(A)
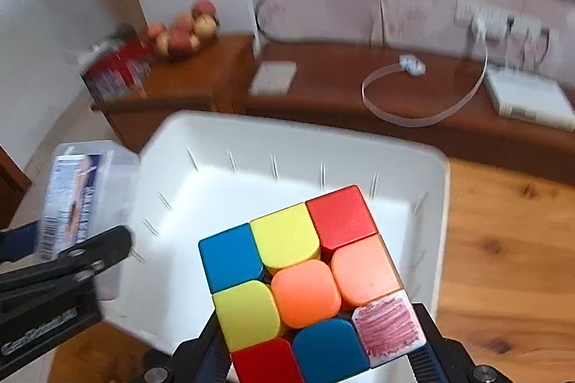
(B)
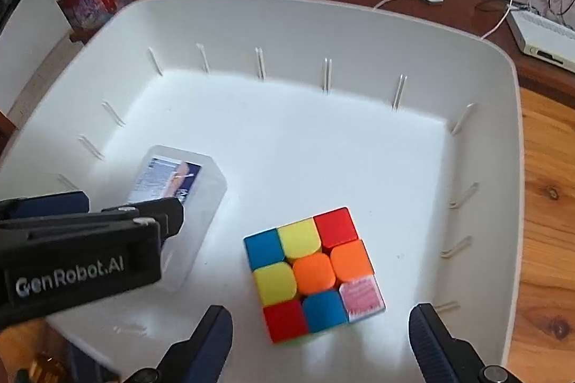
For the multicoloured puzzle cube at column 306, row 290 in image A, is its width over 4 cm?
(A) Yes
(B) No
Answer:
(A)
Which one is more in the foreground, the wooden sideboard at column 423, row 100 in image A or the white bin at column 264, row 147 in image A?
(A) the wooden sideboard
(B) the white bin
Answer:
(B)
